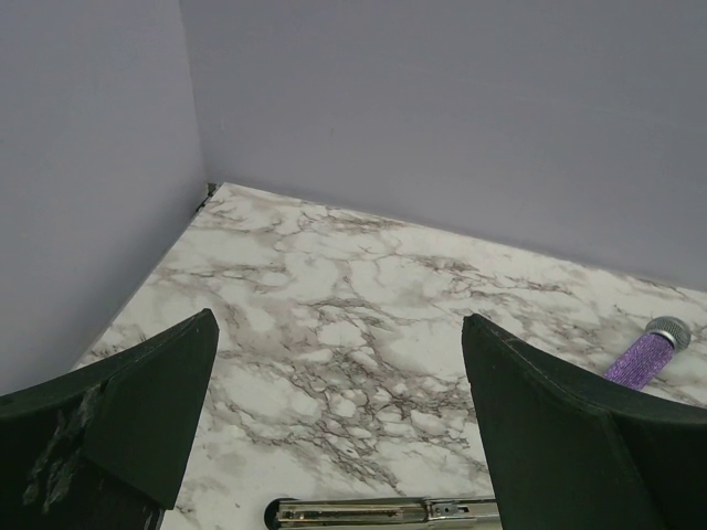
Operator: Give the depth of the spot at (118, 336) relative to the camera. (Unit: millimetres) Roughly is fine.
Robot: 498
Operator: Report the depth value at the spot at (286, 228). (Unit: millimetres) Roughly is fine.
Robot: 669
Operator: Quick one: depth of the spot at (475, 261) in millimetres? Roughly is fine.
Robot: 668
